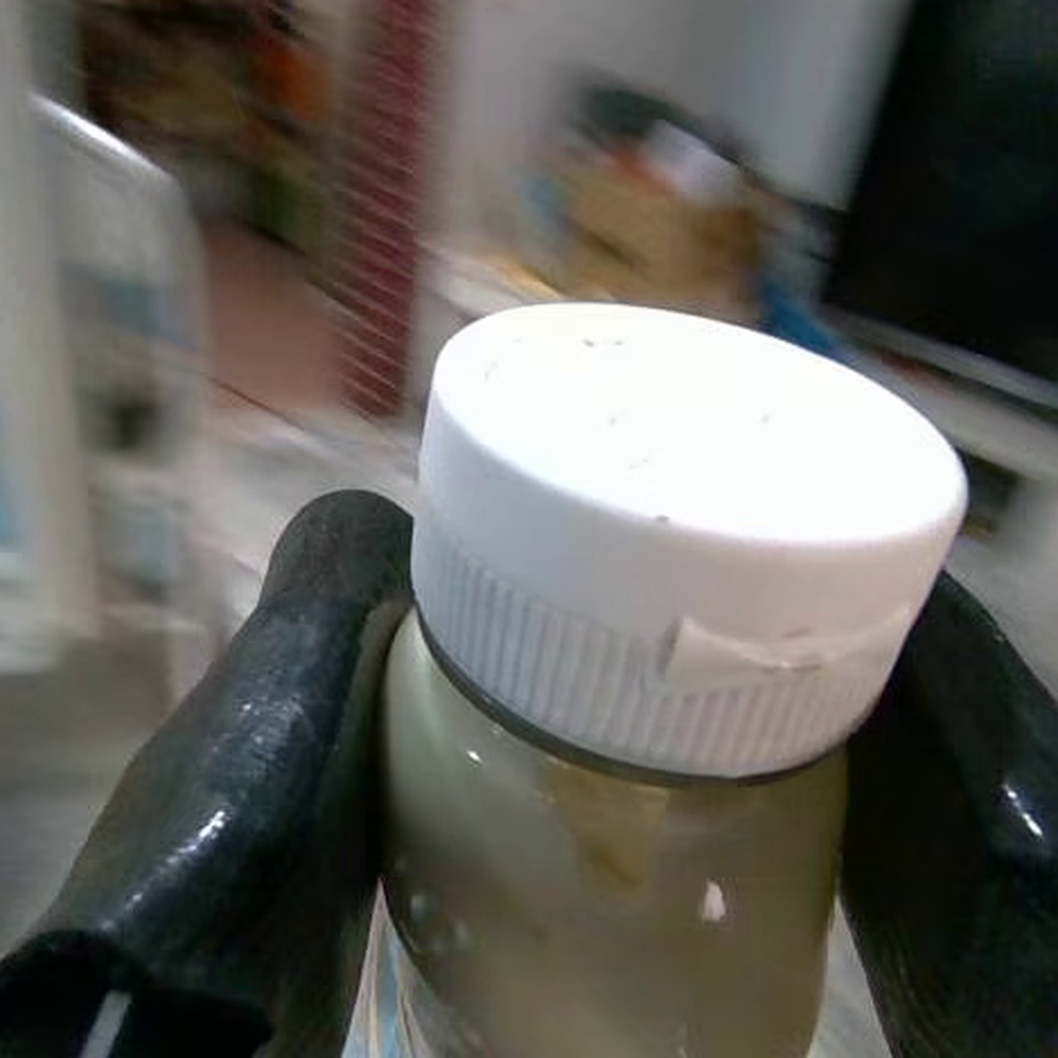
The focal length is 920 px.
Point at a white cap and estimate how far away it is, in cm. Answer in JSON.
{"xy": [689, 526], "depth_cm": 5.5}
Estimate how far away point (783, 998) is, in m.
0.072
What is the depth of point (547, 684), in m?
0.060
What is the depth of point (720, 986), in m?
0.068
